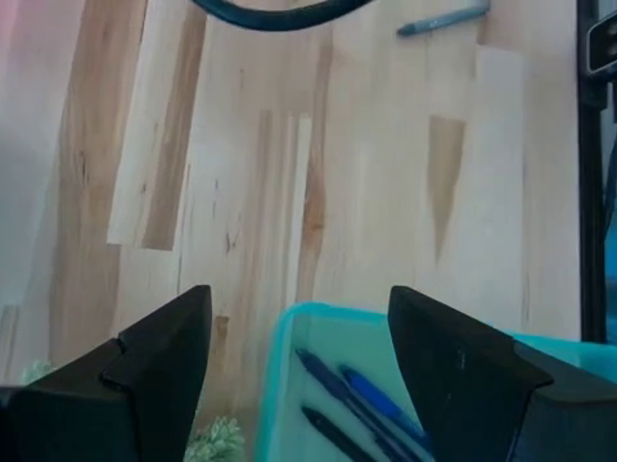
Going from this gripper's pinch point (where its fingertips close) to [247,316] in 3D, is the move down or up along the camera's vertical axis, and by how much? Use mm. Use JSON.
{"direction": "down", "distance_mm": 39}

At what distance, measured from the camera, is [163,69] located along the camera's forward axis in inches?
11.62

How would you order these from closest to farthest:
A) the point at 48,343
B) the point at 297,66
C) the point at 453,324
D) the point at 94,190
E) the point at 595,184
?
the point at 453,324 → the point at 48,343 → the point at 94,190 → the point at 297,66 → the point at 595,184

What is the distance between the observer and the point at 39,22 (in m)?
0.279

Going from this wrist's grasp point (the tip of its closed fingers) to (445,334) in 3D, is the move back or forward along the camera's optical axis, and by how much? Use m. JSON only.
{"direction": "back", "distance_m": 0.028}

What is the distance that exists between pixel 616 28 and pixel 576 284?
0.667 ft

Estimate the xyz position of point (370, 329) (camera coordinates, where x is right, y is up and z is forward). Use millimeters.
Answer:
(44, -70, 301)

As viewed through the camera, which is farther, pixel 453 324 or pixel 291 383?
pixel 291 383

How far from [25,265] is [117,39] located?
0.172m

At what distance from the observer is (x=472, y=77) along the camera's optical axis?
14.00 inches

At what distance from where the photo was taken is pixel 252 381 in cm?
27.7

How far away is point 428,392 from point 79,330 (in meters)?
0.242

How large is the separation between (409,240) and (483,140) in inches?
4.23

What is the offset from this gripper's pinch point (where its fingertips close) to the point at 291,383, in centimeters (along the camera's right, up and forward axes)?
(-1.2, -8.4, 17.3)

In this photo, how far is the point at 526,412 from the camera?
0.063m

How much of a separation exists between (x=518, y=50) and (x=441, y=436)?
37.7 cm

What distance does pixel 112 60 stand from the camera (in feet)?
0.942

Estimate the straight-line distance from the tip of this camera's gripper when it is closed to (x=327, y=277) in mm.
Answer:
192

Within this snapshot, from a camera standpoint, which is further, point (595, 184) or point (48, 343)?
point (595, 184)

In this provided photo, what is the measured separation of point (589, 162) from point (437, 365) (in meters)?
0.362

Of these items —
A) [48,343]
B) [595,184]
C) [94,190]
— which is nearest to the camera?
[48,343]

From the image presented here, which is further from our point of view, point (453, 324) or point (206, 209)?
point (206, 209)

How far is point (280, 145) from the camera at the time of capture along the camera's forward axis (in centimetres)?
30.8

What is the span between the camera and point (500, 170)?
348 mm

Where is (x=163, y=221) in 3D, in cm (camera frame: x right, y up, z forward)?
(-10.0, 0.7, 27.9)

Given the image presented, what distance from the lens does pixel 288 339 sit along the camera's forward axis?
287mm

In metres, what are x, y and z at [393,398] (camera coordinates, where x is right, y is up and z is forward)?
(0.059, -0.118, 0.297)
